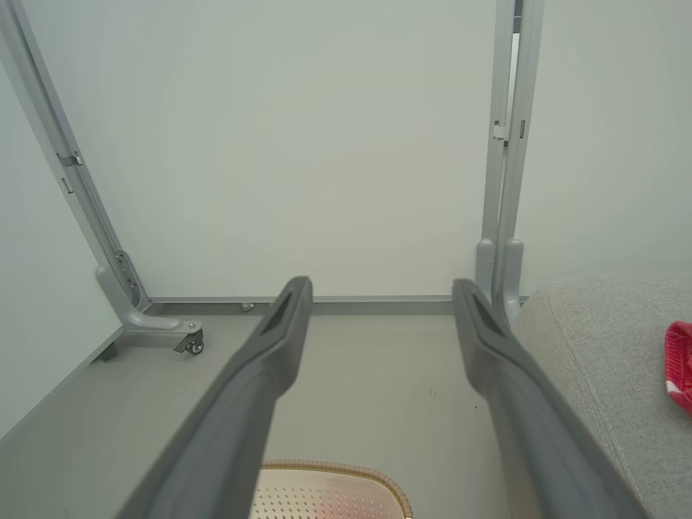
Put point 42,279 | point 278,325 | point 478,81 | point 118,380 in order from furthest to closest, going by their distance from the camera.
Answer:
point 118,380, point 42,279, point 478,81, point 278,325

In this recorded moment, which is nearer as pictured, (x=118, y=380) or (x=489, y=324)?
(x=489, y=324)

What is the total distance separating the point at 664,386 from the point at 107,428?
0.969 metres

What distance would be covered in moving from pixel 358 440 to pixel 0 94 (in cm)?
94.0

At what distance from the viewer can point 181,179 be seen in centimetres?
87.1

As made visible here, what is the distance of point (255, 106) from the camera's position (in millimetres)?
761

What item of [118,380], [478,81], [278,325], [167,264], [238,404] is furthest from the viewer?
[167,264]

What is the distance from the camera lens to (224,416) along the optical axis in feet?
0.226

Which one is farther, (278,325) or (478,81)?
(478,81)

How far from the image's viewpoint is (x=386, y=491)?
0.447m

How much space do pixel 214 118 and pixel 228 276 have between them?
16.19 inches

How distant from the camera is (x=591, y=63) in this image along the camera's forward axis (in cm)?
61.5

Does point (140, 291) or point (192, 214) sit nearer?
point (192, 214)

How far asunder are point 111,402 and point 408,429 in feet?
2.253

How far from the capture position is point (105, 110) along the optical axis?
0.815 metres

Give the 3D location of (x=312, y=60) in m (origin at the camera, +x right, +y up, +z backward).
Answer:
(-0.066, 0.396, -0.700)

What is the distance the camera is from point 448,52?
655 millimetres

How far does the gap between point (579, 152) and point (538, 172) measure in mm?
86

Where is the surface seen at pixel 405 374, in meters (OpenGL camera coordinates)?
(0.136, -0.261, -0.794)

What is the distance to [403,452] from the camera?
2.081 ft

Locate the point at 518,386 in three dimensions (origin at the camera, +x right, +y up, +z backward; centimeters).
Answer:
(3.5, -2.6, -7.0)

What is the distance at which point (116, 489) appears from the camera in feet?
2.142

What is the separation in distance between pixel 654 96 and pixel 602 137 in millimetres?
111
